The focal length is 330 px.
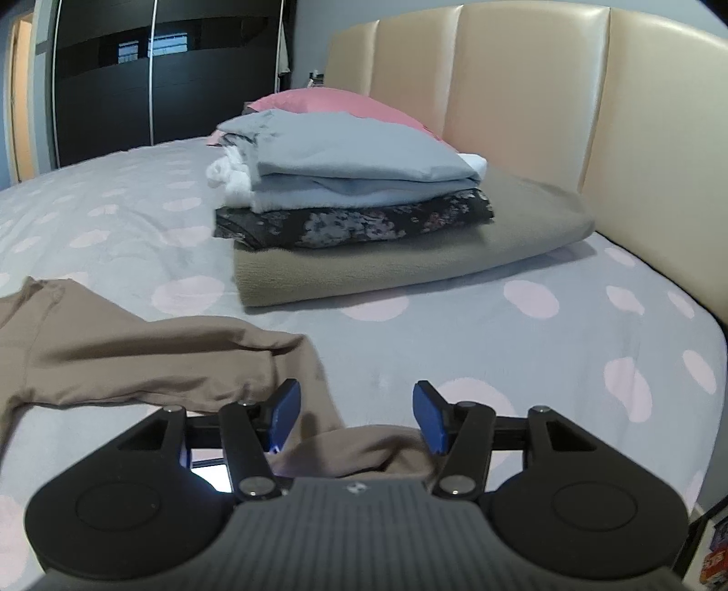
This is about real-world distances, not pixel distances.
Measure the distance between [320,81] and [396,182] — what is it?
5.851ft

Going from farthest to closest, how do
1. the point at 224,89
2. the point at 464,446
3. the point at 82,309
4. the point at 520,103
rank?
the point at 224,89, the point at 520,103, the point at 82,309, the point at 464,446

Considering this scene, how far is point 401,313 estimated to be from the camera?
29.9 cm

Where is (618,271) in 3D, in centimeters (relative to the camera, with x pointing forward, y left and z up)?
(43.7, -42.6, 5.9)

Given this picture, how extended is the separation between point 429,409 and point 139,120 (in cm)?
254.1

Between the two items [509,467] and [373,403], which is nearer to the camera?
[509,467]

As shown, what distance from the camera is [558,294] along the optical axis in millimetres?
354

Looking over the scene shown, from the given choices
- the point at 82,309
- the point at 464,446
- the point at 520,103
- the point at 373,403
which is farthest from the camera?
the point at 520,103

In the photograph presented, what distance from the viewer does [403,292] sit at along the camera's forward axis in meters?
0.329

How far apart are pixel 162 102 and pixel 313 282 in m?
2.351

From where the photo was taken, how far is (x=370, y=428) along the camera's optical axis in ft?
0.533

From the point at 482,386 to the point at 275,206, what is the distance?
0.218 m

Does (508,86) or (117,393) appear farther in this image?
(508,86)

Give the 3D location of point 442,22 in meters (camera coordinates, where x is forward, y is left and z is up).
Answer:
(0.757, -0.260, 0.878)

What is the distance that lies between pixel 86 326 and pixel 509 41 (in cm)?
100.5

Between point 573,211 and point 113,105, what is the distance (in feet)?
8.376

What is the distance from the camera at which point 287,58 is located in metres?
1.937

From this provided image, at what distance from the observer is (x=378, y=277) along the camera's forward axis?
305mm

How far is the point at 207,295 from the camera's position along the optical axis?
296mm

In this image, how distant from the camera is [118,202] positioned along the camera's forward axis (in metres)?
0.528

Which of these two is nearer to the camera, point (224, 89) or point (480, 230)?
point (480, 230)

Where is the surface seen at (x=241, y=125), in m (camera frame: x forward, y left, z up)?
(0.362, 0.144, 0.224)

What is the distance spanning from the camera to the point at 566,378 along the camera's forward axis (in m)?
0.239
